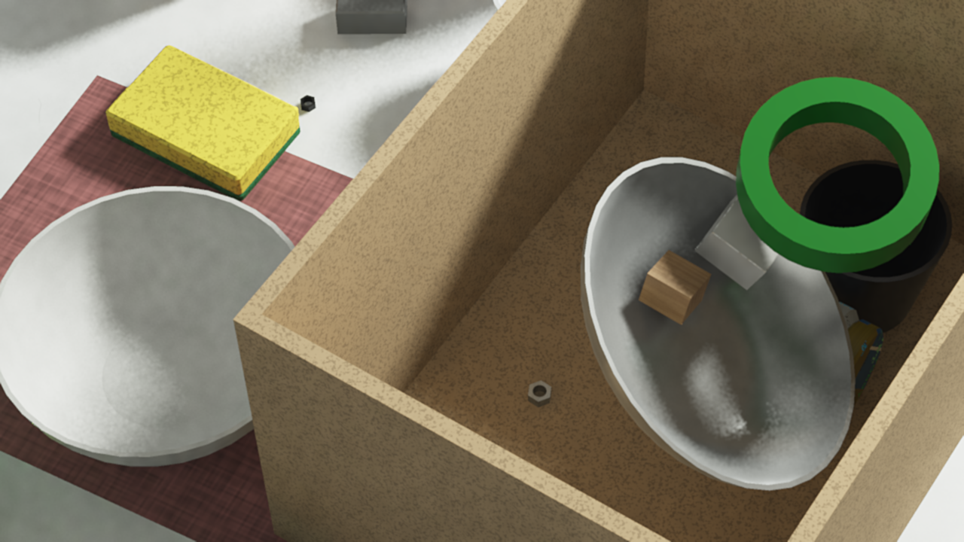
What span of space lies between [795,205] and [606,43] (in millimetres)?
161

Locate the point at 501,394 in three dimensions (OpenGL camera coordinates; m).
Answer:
(0.012, -0.073, -1.388)

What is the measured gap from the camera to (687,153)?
1.488 m

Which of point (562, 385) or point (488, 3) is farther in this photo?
point (488, 3)

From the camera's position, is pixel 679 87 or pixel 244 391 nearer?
pixel 244 391

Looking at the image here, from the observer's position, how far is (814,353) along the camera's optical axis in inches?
51.70

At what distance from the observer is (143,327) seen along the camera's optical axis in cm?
141.9

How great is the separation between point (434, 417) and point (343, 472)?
0.366 ft

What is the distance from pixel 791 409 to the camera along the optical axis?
1.296m

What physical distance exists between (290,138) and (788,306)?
358 mm

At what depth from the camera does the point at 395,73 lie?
60.41 inches

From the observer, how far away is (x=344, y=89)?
5.012 feet

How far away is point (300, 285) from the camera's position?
118.8cm

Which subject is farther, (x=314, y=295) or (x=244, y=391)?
(x=244, y=391)

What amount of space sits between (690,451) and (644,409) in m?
0.033

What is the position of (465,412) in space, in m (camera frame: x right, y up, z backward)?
(-0.010, -0.083, -1.381)

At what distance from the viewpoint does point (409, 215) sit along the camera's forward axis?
1270 millimetres
